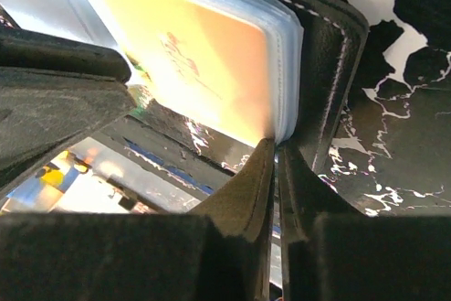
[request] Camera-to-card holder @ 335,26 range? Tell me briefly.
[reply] The depth is 78 mm.
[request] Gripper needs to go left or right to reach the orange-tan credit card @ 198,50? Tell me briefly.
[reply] My answer: left.
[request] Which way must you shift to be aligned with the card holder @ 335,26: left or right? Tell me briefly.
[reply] For the card holder @ 335,26, it's right.
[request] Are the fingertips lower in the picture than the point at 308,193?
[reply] No.
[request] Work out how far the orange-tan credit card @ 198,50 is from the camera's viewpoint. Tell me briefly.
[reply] That's 106 mm.
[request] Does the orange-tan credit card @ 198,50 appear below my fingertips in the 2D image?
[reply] No.
